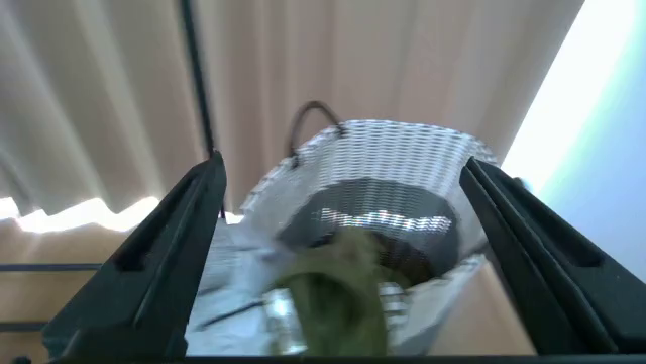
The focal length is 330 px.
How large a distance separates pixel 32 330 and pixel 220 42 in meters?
0.720

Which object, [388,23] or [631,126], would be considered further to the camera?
[388,23]

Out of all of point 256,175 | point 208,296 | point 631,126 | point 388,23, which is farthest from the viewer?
point 256,175

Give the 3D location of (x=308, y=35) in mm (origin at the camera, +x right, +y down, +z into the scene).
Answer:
(-28, -321, 715)

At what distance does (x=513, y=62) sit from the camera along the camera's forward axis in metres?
0.755

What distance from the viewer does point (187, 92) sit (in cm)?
74.0

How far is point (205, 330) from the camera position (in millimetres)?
354

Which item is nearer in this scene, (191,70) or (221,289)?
(221,289)

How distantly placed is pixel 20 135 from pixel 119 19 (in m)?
0.393

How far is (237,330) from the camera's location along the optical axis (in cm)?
37.3

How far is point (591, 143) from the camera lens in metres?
0.631

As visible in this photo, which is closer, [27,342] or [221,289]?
[221,289]

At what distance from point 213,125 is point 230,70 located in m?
0.146

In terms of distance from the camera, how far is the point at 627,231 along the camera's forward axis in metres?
0.583

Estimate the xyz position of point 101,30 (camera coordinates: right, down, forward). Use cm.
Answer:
(-42.8, -29.7, 63.2)

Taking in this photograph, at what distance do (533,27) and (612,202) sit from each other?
0.381m

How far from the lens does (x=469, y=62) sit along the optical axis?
0.777m

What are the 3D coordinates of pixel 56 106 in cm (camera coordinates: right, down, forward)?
(-56.7, -16.5, 69.5)

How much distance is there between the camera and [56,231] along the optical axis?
34.04 inches

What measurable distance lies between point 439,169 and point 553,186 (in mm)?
284

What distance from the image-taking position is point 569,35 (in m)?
0.642

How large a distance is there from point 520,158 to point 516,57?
23.5 centimetres

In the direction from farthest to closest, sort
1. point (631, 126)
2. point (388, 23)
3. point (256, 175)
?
point (256, 175) → point (388, 23) → point (631, 126)
